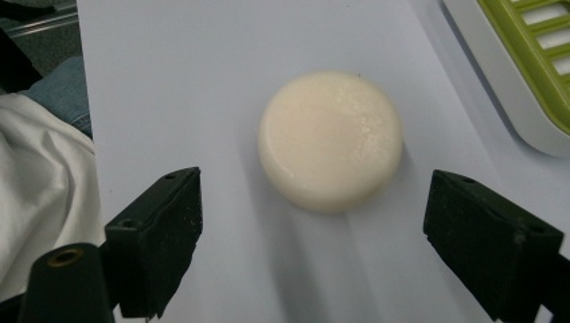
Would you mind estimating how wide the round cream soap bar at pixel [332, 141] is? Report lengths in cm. 6.2
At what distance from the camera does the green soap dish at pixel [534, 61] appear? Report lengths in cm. 13.1
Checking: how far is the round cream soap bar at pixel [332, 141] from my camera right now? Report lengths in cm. 12.1
